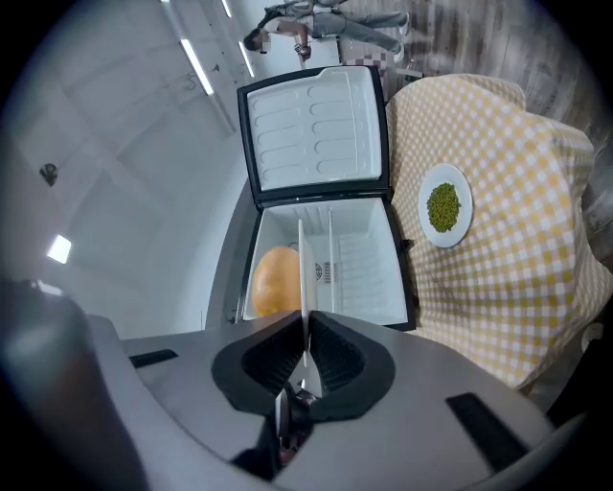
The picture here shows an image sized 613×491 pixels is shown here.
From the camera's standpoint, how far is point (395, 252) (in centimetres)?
36.6

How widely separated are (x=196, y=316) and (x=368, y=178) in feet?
5.93

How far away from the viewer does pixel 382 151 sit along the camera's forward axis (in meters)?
0.35

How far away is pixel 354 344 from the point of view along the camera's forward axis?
0.06 meters

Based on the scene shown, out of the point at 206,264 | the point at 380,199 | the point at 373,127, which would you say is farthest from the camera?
the point at 206,264

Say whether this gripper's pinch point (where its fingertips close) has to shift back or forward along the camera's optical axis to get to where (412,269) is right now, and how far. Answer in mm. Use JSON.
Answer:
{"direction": "forward", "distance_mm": 238}

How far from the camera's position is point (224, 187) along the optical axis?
2.02 m

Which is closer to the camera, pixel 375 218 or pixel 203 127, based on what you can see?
pixel 375 218

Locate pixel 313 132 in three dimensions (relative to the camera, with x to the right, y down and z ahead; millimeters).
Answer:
(21, -336, 380)

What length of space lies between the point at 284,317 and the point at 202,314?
1.64 metres

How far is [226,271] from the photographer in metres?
1.50

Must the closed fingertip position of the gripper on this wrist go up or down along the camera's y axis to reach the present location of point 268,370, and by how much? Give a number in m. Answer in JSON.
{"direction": "down", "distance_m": 0.019}

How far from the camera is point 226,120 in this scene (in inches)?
108.13

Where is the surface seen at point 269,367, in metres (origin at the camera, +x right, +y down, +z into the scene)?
(-0.021, 0.070, 0.066)

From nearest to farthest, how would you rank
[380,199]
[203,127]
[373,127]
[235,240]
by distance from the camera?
[373,127]
[380,199]
[235,240]
[203,127]

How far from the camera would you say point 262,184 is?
0.47 metres

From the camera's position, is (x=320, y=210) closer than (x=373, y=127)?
No

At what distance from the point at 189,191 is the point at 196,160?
75.9 cm

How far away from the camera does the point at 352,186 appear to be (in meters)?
0.42

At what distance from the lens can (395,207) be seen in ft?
1.41

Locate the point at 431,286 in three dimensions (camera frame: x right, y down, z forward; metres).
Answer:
(0.275, 0.095, 0.255)

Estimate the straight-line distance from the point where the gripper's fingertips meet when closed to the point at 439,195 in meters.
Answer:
0.32

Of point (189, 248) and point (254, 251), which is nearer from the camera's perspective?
point (254, 251)

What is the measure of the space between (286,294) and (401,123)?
0.49 m

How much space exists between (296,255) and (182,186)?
320.8cm

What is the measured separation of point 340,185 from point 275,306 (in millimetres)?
404

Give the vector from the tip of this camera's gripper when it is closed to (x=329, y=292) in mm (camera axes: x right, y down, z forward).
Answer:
(98, 139, 444)
